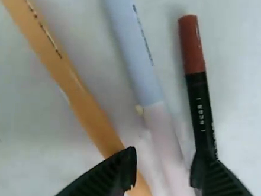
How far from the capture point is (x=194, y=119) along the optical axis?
12.9cm

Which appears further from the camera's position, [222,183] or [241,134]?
[241,134]

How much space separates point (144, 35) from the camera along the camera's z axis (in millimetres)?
129

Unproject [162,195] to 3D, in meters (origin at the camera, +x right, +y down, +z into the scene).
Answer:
(0.017, 0.053, 0.143)

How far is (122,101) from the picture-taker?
13.3cm

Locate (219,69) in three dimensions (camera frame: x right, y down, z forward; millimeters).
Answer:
(46, -15, 137)

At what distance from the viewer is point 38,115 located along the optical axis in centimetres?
12.9

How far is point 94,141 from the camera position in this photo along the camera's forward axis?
12.9cm

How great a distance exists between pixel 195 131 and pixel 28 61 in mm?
85

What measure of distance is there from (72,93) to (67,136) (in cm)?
2.3

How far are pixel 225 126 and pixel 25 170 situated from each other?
0.345 ft

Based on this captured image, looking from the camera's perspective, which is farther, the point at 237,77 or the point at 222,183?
the point at 237,77

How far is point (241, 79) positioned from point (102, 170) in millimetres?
87

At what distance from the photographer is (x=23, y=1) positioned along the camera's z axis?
11.6 cm

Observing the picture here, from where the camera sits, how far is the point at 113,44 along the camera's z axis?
0.421 ft

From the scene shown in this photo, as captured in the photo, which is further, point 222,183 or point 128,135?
point 128,135

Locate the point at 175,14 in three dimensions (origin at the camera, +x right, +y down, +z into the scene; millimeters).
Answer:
(22, -40, 131)

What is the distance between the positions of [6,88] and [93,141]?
4.6 centimetres

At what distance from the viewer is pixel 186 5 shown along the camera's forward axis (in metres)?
0.131

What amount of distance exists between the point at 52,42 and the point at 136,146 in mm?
63

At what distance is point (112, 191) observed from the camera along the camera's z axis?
0.098m
